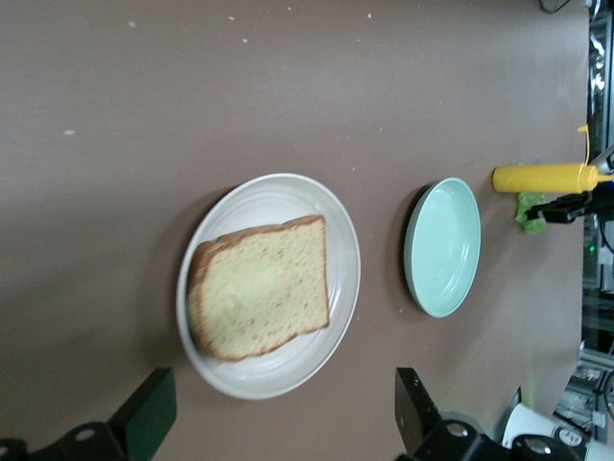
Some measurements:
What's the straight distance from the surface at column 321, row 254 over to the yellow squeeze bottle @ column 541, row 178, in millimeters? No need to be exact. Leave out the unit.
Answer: 469
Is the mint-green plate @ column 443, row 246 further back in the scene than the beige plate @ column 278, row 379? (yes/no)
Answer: yes
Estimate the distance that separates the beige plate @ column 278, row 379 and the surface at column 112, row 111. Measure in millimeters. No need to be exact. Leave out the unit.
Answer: 265
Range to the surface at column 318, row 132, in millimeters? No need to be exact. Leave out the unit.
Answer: 383
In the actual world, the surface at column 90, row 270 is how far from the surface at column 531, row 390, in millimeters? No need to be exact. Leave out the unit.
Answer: 1054
